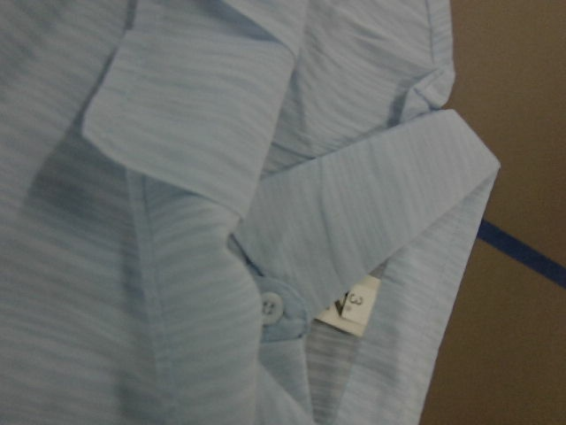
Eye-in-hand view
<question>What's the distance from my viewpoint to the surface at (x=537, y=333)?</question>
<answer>203 millimetres</answer>
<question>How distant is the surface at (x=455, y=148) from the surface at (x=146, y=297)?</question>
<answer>146 millimetres</answer>
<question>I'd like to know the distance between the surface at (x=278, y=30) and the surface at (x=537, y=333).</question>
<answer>189 millimetres</answer>
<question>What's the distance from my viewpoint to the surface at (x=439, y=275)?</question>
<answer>185 millimetres</answer>
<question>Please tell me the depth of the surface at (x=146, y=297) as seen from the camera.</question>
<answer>136 millimetres</answer>
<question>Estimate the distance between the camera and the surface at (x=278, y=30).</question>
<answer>158 millimetres</answer>
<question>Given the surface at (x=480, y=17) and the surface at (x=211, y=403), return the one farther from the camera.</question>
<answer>The surface at (x=480, y=17)</answer>
